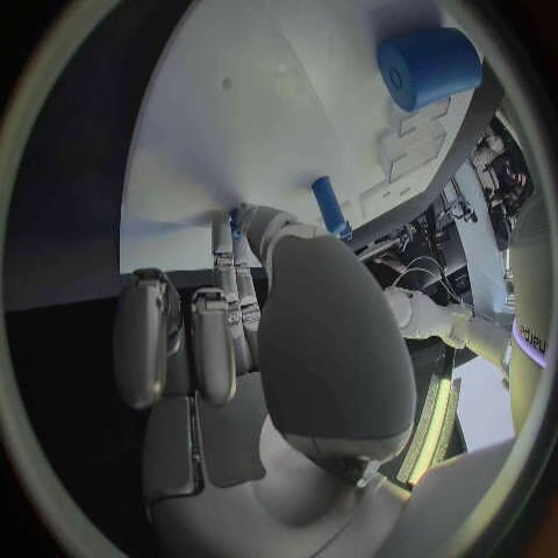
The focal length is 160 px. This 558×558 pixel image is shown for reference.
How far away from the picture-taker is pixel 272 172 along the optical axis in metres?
0.10

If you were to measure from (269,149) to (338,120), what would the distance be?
0.05 metres

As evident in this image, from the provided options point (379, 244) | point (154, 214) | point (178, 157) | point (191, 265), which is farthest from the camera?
point (379, 244)

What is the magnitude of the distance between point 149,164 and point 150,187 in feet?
0.05

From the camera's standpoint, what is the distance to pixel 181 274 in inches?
9.07

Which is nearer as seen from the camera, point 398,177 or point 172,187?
point 172,187

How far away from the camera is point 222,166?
0.270 feet

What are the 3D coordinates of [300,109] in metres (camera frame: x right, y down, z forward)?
(0.014, -0.073, 0.065)

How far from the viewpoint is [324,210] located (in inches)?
4.47

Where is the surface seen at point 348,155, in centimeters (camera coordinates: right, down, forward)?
(6.1, -8.2, 10.6)

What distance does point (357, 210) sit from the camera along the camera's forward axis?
22.0 cm

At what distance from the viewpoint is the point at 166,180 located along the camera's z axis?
0.07 meters

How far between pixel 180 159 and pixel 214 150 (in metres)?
0.02

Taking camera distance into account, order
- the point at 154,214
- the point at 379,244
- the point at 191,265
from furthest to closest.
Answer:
the point at 379,244, the point at 191,265, the point at 154,214

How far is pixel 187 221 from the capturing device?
0.368 ft

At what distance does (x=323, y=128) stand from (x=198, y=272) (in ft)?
0.77

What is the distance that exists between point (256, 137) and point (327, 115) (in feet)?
0.14

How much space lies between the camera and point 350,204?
0.634 feet

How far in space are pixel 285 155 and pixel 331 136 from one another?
1.37 inches

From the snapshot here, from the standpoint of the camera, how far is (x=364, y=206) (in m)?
0.21

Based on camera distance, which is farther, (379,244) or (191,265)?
(379,244)

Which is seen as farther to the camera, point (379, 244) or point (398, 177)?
point (379, 244)

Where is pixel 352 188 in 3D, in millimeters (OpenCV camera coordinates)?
(92, -85, 159)
